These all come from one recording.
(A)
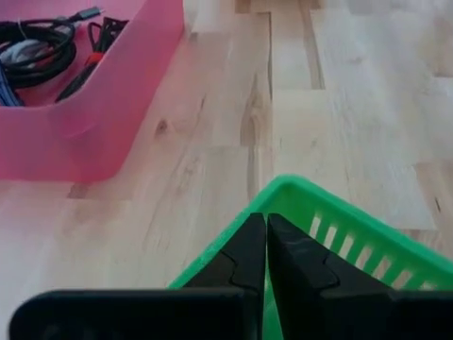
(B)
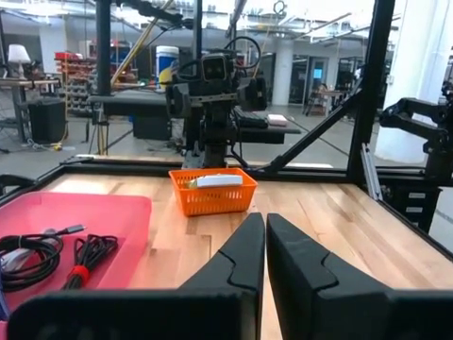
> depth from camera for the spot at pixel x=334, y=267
Around 6.6 centimetres.
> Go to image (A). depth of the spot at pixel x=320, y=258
Around 7.1 centimetres.
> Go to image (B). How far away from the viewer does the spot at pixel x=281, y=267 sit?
Around 8.1 centimetres.
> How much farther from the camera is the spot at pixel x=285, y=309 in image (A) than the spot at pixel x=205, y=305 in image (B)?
4.3 centimetres.
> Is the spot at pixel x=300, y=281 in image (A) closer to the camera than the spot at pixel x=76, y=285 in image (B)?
Yes.
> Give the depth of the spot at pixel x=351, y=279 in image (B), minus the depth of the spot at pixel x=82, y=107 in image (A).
-16.0 centimetres.
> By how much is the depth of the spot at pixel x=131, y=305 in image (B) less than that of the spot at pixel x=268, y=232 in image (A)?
5.6 centimetres.
